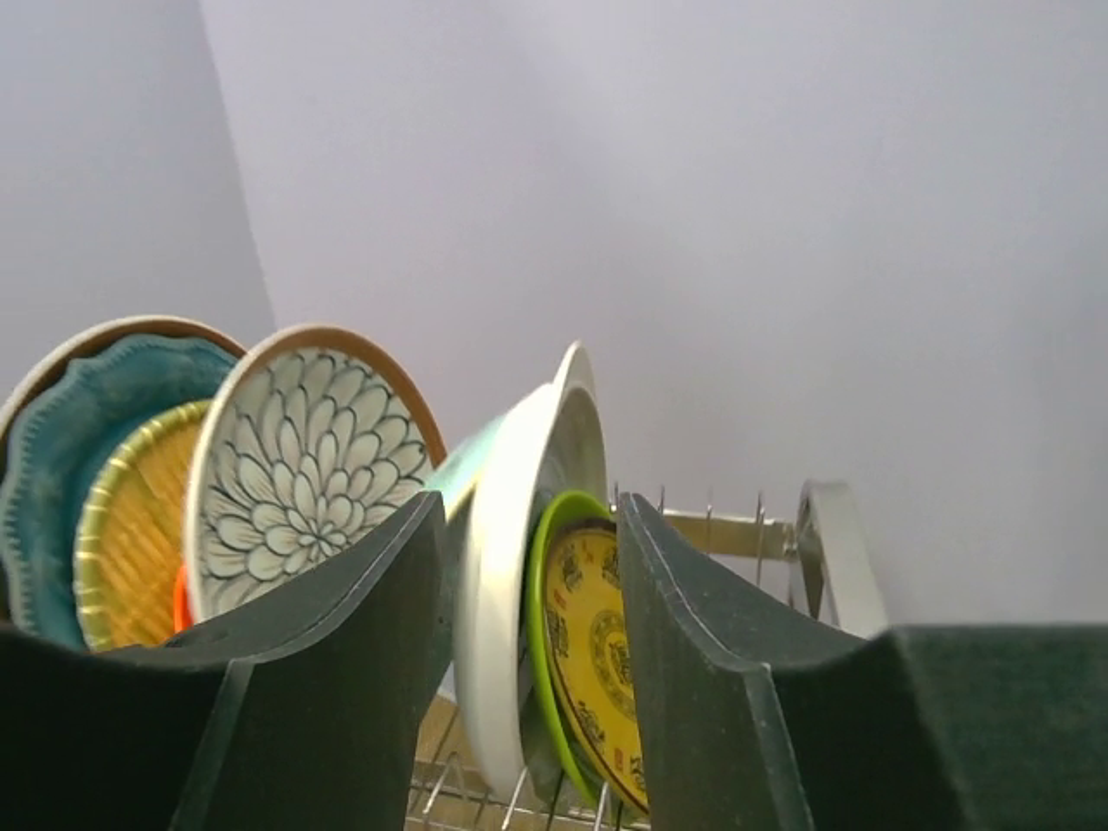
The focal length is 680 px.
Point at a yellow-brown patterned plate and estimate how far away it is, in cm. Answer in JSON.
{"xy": [586, 632], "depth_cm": 31.3}
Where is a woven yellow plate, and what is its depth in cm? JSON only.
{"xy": [128, 532], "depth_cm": 30.5}
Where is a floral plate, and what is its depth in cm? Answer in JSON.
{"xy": [321, 440], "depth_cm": 35.5}
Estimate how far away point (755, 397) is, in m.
0.51
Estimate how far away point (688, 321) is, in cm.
51.0
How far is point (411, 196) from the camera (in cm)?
58.1
